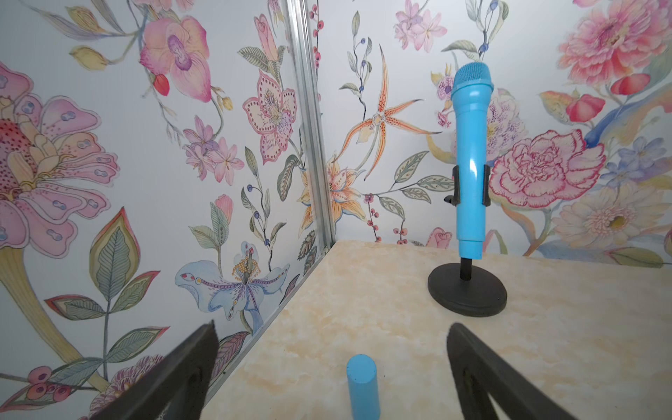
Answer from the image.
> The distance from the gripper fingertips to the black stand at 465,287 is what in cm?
The gap is 35.1cm.
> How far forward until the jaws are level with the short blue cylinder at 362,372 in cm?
7.0cm from the fingertips.
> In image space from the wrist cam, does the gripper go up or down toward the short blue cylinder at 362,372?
Go down.
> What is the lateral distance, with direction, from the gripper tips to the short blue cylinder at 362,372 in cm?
Looks like 2.8cm to the right.
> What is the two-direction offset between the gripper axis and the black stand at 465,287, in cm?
It's 20.8cm to the right and 18.7cm down in the gripper's frame.
